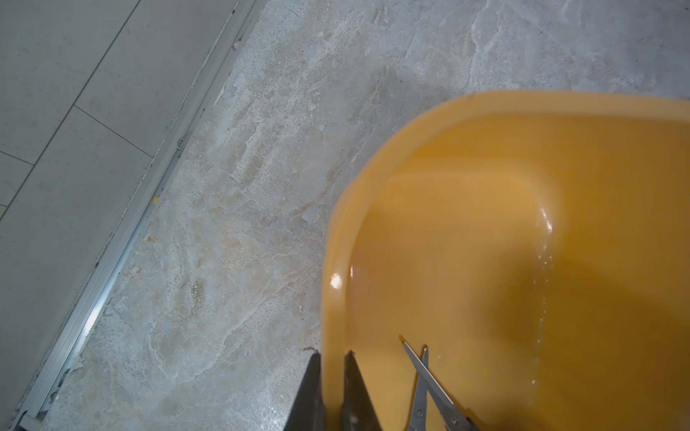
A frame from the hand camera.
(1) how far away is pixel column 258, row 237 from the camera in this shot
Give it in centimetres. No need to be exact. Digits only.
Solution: 22
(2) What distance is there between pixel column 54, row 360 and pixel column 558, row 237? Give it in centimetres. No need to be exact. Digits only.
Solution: 40
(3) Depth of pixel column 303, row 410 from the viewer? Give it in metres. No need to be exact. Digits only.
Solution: 0.07
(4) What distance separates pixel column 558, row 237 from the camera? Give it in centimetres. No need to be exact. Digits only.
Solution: 15
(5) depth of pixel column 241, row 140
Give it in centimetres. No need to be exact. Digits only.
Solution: 24
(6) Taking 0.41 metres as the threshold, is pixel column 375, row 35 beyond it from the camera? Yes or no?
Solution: no
